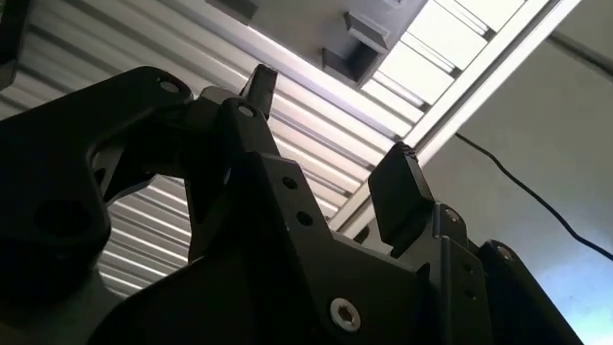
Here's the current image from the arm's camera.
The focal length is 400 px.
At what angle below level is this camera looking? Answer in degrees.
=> 53
